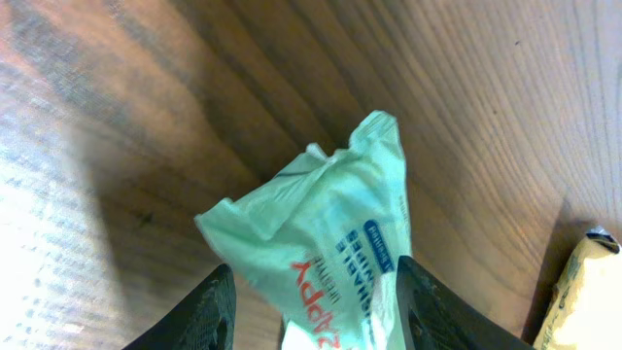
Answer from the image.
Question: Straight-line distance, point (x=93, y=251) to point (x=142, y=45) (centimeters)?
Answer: 5.7 centimeters

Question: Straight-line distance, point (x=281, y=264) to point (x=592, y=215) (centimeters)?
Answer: 37.4 centimeters

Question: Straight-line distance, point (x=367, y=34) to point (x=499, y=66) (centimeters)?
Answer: 9.5 centimeters

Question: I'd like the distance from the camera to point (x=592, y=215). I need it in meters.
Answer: 0.317 meters

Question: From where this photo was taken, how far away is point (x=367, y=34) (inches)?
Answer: 4.6 inches

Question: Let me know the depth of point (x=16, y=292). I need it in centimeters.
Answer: 7.9 centimeters

